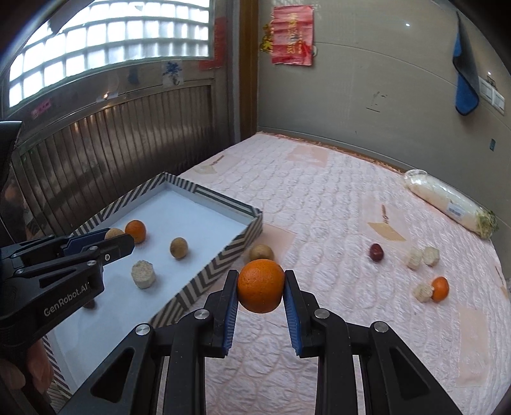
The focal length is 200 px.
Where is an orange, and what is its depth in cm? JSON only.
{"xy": [261, 287], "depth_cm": 10.2}
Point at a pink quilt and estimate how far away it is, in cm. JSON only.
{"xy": [319, 198], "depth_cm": 33.9}
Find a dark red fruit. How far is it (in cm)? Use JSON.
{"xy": [375, 252], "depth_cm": 22.9}
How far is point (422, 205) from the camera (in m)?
0.342
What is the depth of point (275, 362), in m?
0.147
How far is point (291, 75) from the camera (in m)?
0.581
